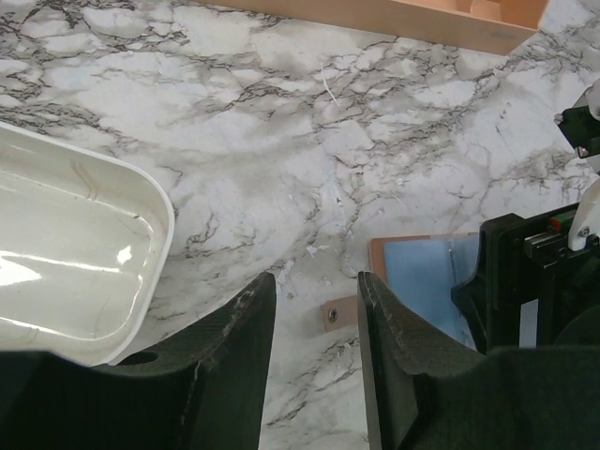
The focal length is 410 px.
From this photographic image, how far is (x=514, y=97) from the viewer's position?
0.40 meters

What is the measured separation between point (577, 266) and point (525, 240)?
27 mm

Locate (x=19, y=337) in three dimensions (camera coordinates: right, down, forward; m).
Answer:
(-0.162, 0.065, 0.249)

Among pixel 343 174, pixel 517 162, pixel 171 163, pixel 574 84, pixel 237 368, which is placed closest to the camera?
pixel 237 368

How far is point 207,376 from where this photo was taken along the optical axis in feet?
0.21

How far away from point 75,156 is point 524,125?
39.7cm

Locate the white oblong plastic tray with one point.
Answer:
[157,202]

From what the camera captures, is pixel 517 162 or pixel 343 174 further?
pixel 517 162

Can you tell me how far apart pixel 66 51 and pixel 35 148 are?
0.317 ft

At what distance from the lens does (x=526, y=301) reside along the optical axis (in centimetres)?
21.1

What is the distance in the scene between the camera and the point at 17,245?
0.26m

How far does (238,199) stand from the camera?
301mm

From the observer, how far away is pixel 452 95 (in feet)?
1.24

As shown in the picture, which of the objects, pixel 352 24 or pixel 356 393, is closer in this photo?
pixel 356 393

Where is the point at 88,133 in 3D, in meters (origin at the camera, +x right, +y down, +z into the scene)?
(-0.138, -0.060, 0.280)

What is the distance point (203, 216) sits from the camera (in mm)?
291

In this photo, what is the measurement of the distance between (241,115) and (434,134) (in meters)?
0.17

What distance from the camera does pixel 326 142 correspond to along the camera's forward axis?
32.9cm
